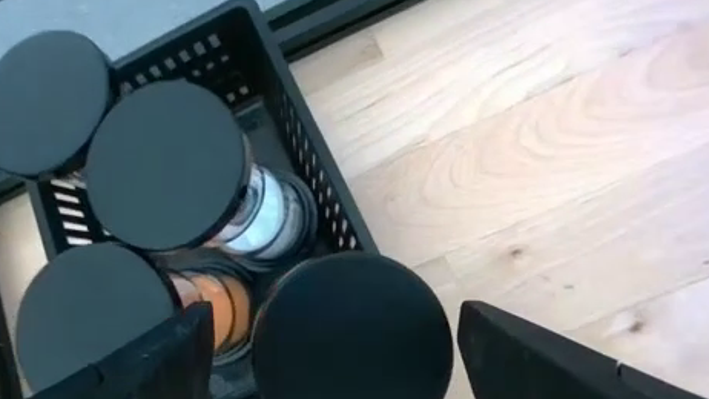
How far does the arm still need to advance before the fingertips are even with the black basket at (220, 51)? About 12.5 cm.
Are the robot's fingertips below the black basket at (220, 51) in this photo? Yes.
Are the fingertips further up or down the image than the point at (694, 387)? Up.
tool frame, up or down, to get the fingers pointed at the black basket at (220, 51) Up.
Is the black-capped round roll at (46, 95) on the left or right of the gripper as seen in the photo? Left.
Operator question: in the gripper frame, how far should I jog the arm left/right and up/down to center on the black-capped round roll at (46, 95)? Left 8.4 cm; up 4.3 cm.
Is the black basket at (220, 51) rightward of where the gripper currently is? No.
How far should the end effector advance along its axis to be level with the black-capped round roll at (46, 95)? About 5.9 cm.
